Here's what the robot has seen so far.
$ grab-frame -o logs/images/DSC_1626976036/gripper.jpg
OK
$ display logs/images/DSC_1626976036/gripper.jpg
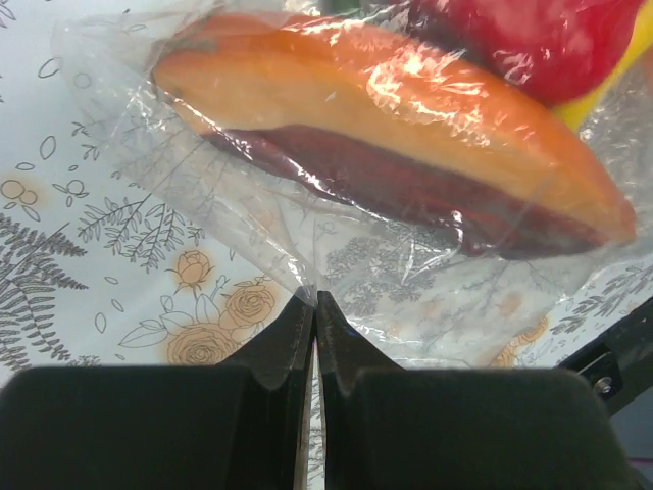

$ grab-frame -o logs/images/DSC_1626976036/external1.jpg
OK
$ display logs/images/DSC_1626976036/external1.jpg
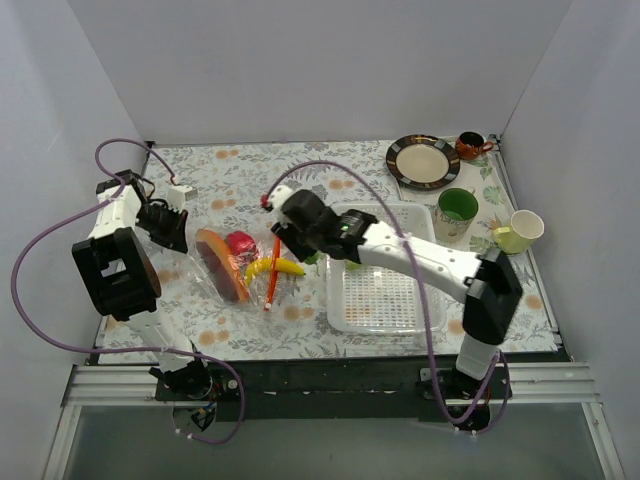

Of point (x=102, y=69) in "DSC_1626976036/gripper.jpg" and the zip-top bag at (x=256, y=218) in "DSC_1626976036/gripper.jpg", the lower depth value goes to point (x=102, y=69) in "DSC_1626976036/gripper.jpg".
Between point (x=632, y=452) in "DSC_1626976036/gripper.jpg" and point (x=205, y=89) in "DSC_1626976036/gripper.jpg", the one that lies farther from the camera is point (x=632, y=452) in "DSC_1626976036/gripper.jpg".
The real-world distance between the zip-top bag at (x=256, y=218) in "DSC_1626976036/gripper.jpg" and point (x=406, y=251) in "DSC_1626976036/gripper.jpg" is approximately 0.092 m.
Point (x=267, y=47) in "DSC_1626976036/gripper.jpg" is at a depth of 0.155 m.
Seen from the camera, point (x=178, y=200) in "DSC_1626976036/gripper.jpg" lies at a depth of 0.192 m.
